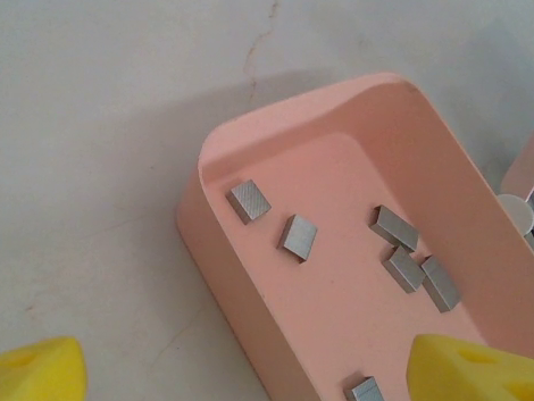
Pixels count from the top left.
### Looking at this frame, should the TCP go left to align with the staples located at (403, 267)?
nope

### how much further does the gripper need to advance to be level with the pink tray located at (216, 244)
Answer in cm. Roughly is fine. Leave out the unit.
5

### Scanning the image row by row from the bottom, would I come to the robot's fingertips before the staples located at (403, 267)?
yep

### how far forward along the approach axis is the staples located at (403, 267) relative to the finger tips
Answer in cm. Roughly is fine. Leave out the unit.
11

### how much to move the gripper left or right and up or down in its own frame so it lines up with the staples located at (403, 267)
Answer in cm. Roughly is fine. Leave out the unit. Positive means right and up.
8, -5

